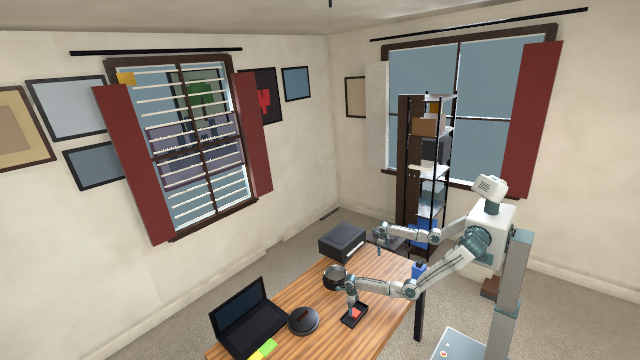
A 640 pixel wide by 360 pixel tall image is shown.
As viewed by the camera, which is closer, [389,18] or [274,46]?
[389,18]

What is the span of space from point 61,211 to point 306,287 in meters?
2.009

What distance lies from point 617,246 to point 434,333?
1936 mm

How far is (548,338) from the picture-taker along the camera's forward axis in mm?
2356

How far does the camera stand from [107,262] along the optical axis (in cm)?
245.7

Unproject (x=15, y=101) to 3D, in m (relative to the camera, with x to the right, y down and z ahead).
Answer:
(-2.058, -0.531, 1.857)

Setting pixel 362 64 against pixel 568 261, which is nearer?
pixel 568 261

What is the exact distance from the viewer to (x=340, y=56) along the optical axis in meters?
3.889

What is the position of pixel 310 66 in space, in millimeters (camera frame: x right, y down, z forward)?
(-132, -1572, 3804)

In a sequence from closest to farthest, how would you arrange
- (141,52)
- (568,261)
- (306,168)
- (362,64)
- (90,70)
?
1. (90,70)
2. (141,52)
3. (568,261)
4. (362,64)
5. (306,168)

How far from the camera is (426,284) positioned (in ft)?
4.838

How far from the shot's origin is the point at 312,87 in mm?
3912

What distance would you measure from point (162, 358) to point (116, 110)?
2.197 meters

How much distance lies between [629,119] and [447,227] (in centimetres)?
194.9

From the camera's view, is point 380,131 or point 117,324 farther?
point 380,131

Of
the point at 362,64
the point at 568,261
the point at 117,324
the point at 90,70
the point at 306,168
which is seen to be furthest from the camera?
the point at 306,168

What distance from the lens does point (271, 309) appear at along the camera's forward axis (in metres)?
1.891

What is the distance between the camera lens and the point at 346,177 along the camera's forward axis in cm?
460.8

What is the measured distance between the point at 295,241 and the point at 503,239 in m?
2.956

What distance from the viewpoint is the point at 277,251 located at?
3803mm

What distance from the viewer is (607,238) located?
2.627m

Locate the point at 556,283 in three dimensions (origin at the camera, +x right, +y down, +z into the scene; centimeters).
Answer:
(248.7, 108.8, 288.8)

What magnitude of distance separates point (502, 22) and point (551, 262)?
100.52 inches
